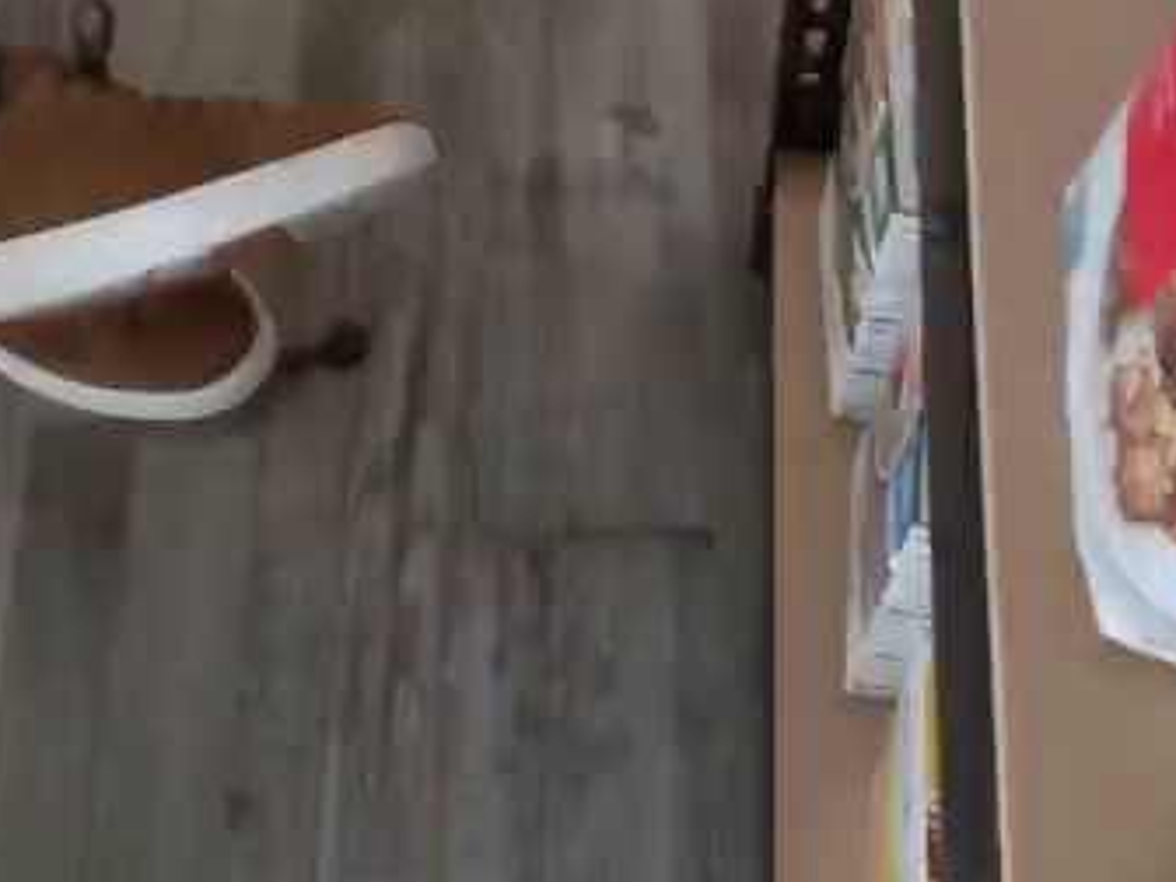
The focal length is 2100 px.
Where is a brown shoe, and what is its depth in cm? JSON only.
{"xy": [92, 187], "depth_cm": 106.8}
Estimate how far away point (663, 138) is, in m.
1.302
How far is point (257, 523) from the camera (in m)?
1.162
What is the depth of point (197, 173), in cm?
106.2
